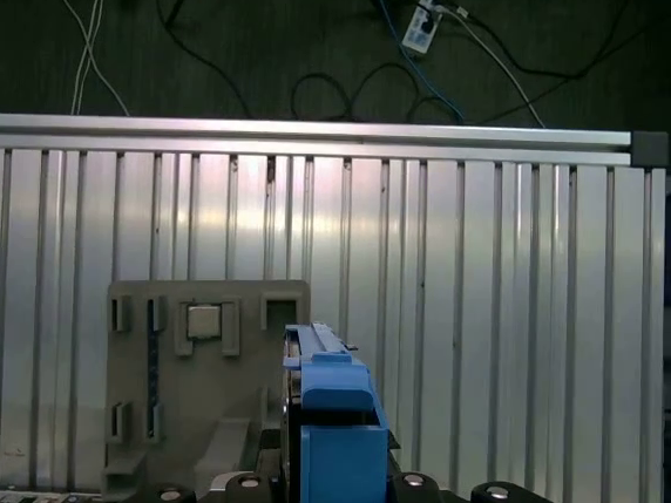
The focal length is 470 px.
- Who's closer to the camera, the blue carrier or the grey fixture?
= blue carrier
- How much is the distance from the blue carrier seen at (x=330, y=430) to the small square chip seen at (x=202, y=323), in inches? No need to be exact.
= 15
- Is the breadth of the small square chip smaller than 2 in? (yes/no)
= Yes.
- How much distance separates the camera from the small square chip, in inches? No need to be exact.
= 18
